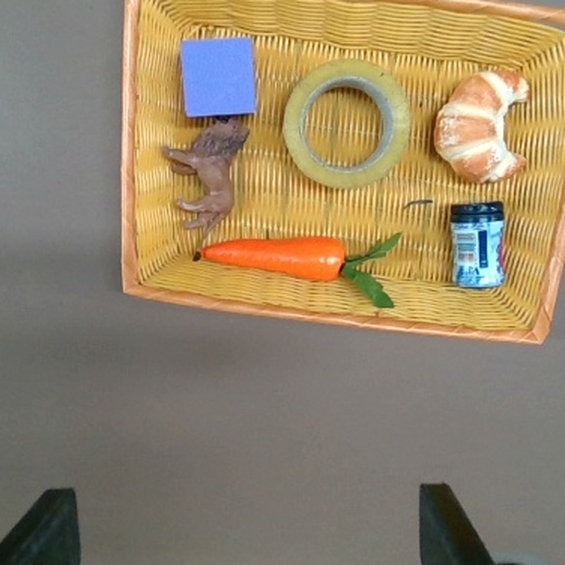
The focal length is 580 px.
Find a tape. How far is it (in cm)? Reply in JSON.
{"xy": [364, 77], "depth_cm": 50.0}
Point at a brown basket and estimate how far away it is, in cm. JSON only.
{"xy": [433, 39], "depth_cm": 51.3}
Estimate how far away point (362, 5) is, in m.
0.48
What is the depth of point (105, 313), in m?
0.60
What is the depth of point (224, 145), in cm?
53.2
